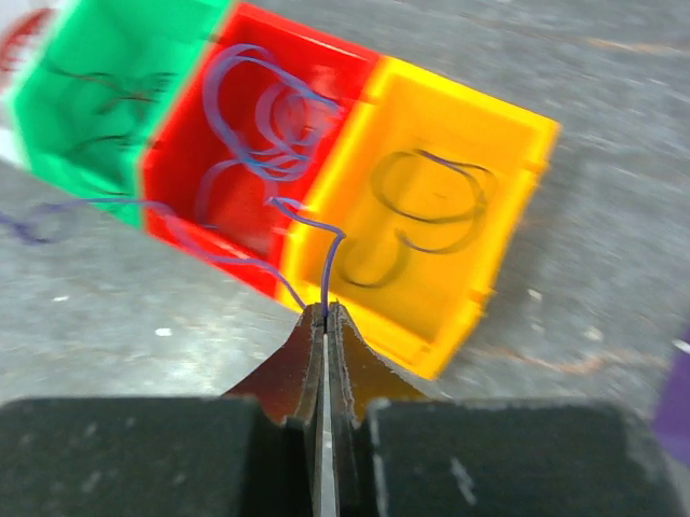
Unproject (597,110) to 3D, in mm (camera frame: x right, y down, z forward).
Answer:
(201, -118, 376)

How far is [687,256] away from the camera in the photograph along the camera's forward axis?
34.6 centimetres

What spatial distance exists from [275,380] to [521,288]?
30.3 cm

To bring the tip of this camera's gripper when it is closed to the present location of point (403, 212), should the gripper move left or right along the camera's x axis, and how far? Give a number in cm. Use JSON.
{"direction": "right", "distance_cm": 5.2}

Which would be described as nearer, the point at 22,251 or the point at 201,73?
the point at 201,73

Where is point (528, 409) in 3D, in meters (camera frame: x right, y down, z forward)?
(0.013, 0.011, 0.034)

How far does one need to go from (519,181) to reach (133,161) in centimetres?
25.6

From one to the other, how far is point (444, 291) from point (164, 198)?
0.725 feet

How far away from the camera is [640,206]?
35.6cm

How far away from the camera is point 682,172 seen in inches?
14.13

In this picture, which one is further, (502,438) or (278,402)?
(278,402)

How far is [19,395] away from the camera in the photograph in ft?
1.21

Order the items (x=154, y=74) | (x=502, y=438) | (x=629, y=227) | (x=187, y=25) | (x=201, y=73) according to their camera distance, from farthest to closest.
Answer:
(x=154, y=74) → (x=187, y=25) → (x=629, y=227) → (x=201, y=73) → (x=502, y=438)

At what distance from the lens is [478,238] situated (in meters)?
0.36

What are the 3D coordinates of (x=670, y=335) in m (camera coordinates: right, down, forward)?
(0.230, 0.055, 0.335)

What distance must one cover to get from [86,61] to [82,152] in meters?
0.08

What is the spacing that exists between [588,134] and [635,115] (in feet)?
0.13

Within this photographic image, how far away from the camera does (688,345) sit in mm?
322

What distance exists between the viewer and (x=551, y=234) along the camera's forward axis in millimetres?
358

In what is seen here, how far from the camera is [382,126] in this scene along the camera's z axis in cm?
33.3

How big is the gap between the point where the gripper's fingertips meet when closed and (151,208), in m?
0.24

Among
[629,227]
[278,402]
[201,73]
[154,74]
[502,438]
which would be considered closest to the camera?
[502,438]

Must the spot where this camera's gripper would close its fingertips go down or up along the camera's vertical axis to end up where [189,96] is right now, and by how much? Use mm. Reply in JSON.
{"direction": "up", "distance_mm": 131}

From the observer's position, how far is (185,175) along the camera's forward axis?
1.161 feet

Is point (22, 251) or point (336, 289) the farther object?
point (22, 251)

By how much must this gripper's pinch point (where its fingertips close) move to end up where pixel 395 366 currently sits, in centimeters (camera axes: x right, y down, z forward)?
(4.3, 6.3, 19.8)

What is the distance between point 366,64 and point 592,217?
0.673 feet
